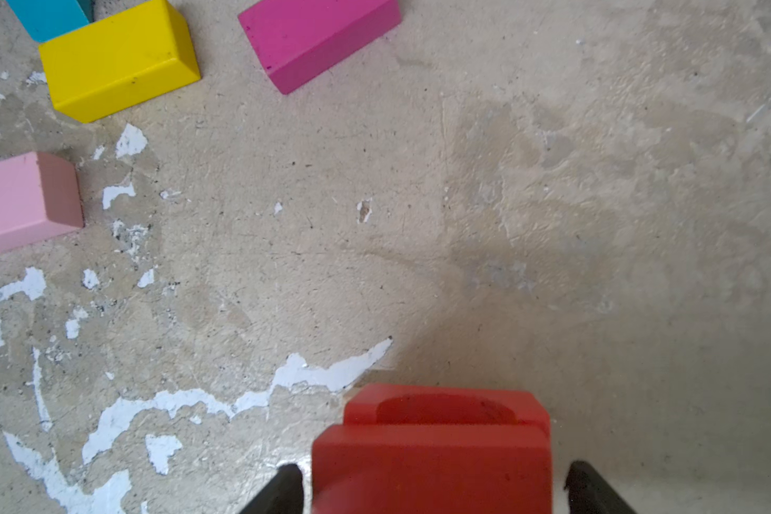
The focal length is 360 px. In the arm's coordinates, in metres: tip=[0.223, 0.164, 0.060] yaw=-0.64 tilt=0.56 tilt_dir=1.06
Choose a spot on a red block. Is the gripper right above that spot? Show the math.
Red block: pixel (431, 485)
Going straight down, the gripper lands at: (428, 486)
Gap right in the picture: about 0.002 m
Gap up in the picture: about 0.004 m
Picture right, in the arm's axes = (cos(yaw), sin(yaw)) = (cos(-0.64), sin(-0.64)) = (0.802, -0.597)
Picture up, in the arm's axes = (-sin(yaw), cos(yaw)) = (0.597, 0.802)
Move = gap right * picture right + gap up * picture up = 0.002 * (0.802, -0.597) + 0.004 * (0.597, 0.802) = (0.004, 0.002) m
New position = tip + move = (0.223, 0.164) + (0.004, 0.002) = (0.227, 0.166) m
Length of the move = sqrt(0.004^2 + 0.002^2) = 0.004 m
Lined up (within 0.02 m)? 0.004 < 0.02, so yes
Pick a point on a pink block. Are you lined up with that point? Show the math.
Pink block: pixel (333, 9)
Going straight down, the gripper lands at: (428, 486)
Gap right in the picture: about -0.039 m
Gap up in the picture: about 0.158 m
Picture right, in the arm's axes = (cos(yaw), sin(yaw)) = (cos(-0.64), sin(-0.64)) = (0.802, -0.597)
Picture up, in the arm's axes = (-sin(yaw), cos(yaw)) = (0.597, 0.802)
Move = gap right * picture right + gap up * picture up = -0.039 * (0.802, -0.597) + 0.158 * (0.597, 0.802) = (0.063, 0.150) m
New position = tip + move = (0.223, 0.164) + (0.063, 0.150) = (0.286, 0.314) m
Length of the move = sqrt(0.063^2 + 0.150^2) = 0.163 m
Lined up (within 0.02 m)? 0.163 >= 0.02, so no
